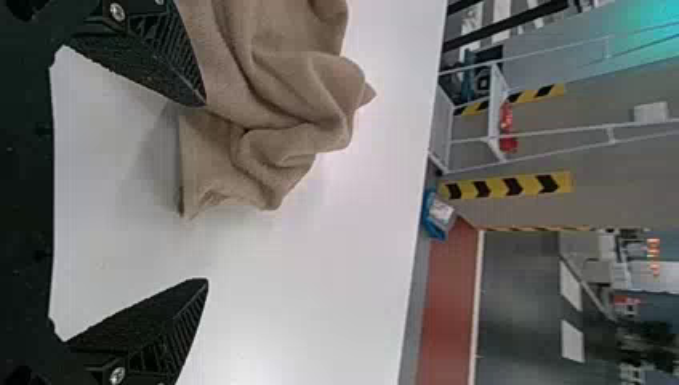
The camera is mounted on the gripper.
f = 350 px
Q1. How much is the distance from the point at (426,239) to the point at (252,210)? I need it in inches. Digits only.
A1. 81.6

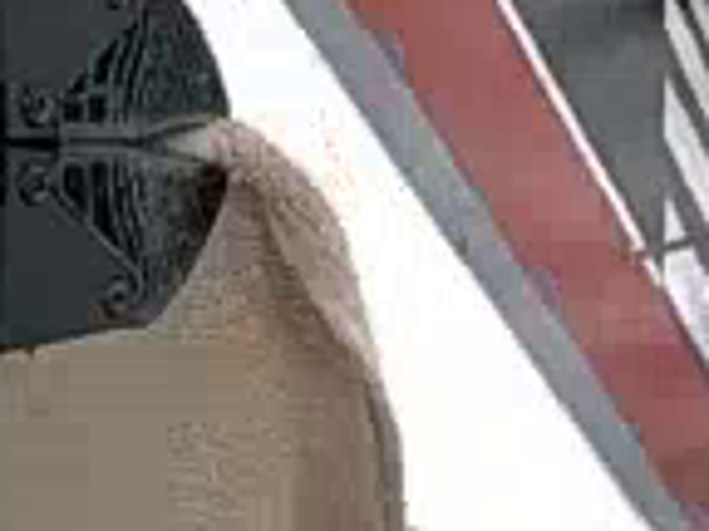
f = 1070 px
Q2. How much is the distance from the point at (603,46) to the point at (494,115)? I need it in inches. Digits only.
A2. 57.6

